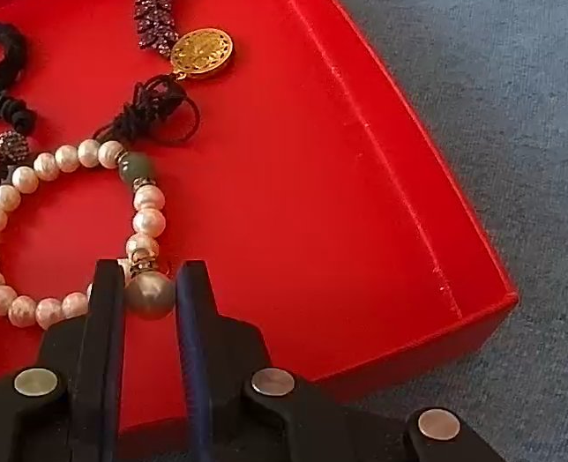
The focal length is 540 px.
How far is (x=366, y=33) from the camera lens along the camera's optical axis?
0.656 feet

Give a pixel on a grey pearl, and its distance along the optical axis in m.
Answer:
[150, 293], 0.119 m

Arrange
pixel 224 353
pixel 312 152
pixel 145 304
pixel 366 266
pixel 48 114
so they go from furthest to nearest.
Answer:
pixel 48 114
pixel 312 152
pixel 366 266
pixel 145 304
pixel 224 353

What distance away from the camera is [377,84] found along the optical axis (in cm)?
15.1

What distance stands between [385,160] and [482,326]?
6.8 centimetres

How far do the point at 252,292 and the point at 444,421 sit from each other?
0.269 feet

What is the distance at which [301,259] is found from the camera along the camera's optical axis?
0.515ft

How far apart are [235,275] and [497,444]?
0.293 feet

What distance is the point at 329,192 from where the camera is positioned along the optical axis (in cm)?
16.6

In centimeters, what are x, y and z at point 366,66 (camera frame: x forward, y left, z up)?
(15.5, -2.6, 4.7)

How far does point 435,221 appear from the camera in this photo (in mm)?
143

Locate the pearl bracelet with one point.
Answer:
[64,234]

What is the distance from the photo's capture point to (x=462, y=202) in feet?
0.399

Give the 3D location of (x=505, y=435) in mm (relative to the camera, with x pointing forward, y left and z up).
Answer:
(126, -60, -54)

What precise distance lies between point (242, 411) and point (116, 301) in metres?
0.036

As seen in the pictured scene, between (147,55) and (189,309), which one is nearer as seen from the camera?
(189,309)

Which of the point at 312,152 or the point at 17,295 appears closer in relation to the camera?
the point at 17,295

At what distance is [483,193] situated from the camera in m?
0.161

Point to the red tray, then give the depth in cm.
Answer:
(338, 93), 18.3 cm

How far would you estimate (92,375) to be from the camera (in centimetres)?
8.1
